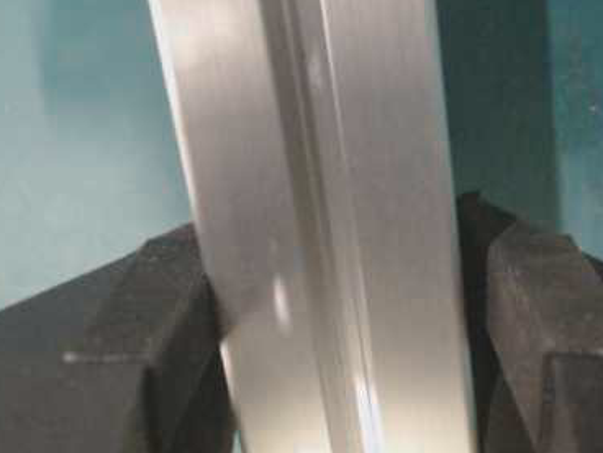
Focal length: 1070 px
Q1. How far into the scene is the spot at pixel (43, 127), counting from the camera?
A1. 17.3 cm

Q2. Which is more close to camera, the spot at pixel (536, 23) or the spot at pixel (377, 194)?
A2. the spot at pixel (377, 194)

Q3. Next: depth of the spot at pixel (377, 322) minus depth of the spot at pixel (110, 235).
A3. -5.3 cm

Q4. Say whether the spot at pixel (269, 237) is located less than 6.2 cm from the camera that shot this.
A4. nope

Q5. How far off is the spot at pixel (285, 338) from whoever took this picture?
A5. 12.7 cm

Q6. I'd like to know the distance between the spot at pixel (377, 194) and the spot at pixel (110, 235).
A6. 7.1 cm

